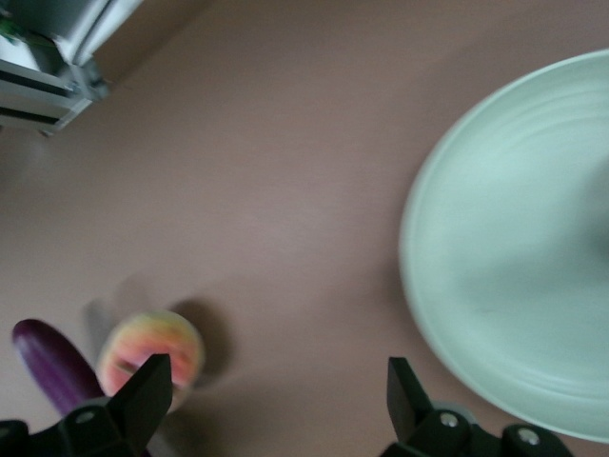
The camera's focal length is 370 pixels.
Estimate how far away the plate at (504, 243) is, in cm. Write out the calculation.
Real span ≈ 20.4 cm
Edges: (504, 88), (504, 409)
Span in the image = 409 - 88 = 321 px
Depth = focal length × real span / span in the image = 370 × 20.4 / 321 = 23.5 cm
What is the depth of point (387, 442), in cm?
28.7
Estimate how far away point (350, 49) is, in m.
0.272
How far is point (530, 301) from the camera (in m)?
0.243
